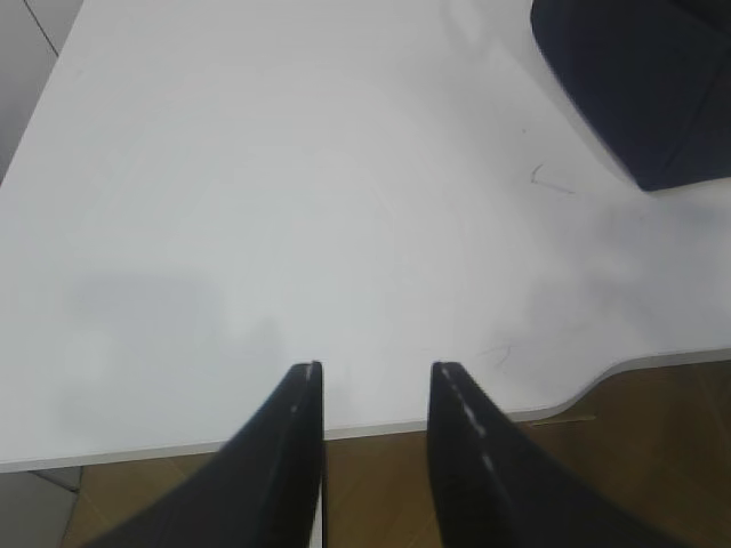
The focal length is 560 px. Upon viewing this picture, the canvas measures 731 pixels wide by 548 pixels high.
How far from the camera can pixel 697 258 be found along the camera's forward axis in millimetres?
324

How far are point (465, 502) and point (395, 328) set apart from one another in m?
0.228

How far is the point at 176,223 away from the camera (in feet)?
1.234

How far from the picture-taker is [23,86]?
1.957ft

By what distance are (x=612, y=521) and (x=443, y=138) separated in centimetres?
35.8

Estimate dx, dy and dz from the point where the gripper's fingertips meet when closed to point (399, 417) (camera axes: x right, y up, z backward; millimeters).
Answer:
(14, -46, -162)

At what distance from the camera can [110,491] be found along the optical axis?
94.1 centimetres

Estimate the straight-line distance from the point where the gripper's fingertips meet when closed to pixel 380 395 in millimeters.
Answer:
174

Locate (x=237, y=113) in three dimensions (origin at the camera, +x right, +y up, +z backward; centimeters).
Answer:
(-10.1, 11.1, -44.2)

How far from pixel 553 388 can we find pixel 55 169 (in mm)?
374

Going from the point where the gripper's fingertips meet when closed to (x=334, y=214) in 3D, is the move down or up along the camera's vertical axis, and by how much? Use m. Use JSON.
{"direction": "up", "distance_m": 0.063}

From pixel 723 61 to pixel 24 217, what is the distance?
0.428 meters

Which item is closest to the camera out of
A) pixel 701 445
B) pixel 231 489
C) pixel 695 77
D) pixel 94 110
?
pixel 231 489

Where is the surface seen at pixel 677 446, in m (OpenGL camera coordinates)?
(0.534, -0.328, -0.969)

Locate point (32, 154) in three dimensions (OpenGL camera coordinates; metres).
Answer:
(-0.253, 0.077, -0.432)

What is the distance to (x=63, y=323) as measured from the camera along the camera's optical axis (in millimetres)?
335

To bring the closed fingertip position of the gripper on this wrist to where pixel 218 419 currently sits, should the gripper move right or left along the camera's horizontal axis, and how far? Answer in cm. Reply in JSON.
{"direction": "left", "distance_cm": 7.8}

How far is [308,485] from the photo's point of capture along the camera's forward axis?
10.0cm

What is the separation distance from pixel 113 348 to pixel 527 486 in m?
0.298

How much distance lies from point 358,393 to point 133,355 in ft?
0.427

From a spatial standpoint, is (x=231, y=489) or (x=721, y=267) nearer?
(x=231, y=489)

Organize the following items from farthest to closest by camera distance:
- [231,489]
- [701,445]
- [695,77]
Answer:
[701,445] > [695,77] > [231,489]

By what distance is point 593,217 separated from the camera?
348 millimetres

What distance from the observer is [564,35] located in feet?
1.306

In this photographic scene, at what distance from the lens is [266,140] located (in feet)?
1.376

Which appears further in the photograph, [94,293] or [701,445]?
[701,445]

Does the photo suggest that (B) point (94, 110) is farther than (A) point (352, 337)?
Yes
